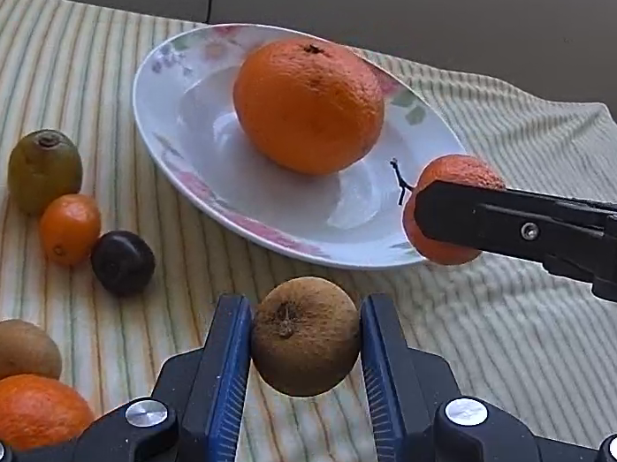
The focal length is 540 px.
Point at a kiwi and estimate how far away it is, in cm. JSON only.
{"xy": [304, 342], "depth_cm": 11.1}
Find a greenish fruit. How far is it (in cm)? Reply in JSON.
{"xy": [43, 167], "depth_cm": 19.4}
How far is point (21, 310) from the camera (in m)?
0.171
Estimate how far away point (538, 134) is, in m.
0.424
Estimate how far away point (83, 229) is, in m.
0.189
